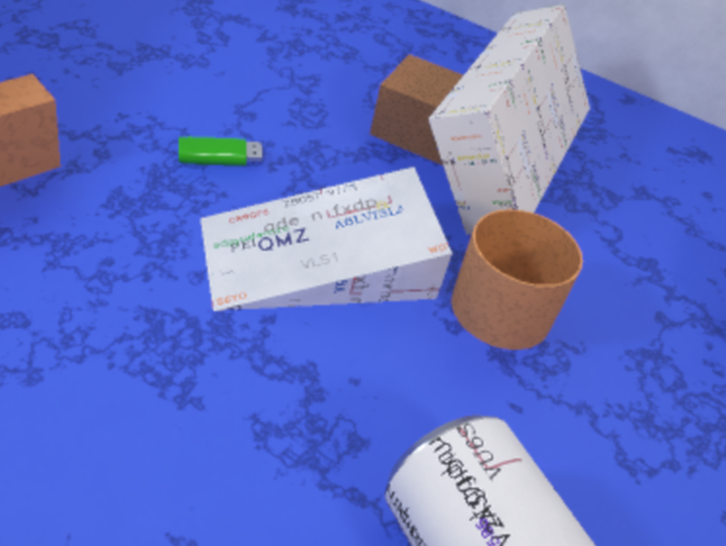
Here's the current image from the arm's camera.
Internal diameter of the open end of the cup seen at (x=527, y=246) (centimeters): 4.8 cm
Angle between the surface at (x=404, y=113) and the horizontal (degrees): 90 degrees
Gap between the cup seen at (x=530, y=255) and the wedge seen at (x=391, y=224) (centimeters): 0.7 cm
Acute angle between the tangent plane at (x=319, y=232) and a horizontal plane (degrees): 16 degrees
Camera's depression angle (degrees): 45 degrees
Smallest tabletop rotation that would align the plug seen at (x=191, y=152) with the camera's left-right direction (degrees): 8 degrees
